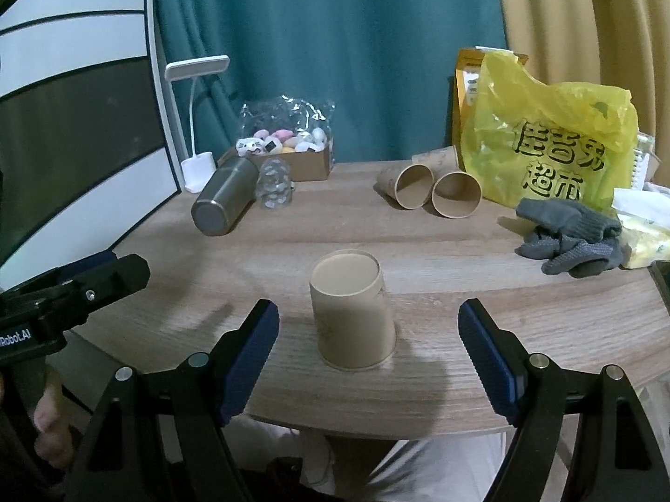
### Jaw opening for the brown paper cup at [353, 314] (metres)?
0.056

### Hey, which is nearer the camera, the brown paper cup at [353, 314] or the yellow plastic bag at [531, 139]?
brown paper cup

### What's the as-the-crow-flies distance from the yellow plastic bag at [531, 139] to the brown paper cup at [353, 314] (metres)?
0.394

